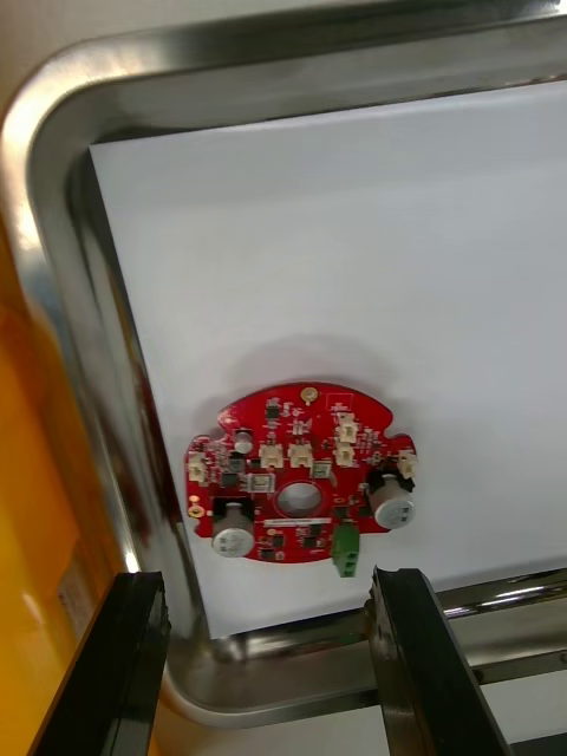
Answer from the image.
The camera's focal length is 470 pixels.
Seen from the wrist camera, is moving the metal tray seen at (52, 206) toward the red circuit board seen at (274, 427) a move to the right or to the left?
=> Right
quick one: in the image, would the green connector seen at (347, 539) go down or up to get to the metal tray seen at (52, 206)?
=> Up
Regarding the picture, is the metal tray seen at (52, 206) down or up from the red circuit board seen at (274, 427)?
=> Up
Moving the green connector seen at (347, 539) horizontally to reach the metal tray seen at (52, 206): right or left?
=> Left
